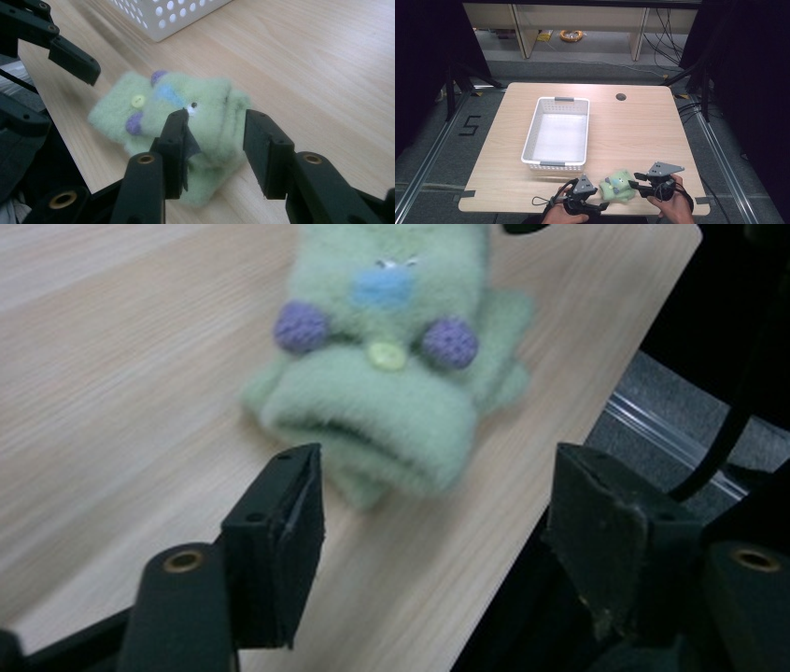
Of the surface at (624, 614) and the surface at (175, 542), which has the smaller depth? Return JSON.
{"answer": "surface at (624, 614)"}

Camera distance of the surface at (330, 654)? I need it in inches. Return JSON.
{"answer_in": 4.9}

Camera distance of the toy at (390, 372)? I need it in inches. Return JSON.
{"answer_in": 5.1}

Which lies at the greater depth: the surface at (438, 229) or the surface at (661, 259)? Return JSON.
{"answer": "surface at (661, 259)"}

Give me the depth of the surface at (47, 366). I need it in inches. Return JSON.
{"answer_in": 5.8}

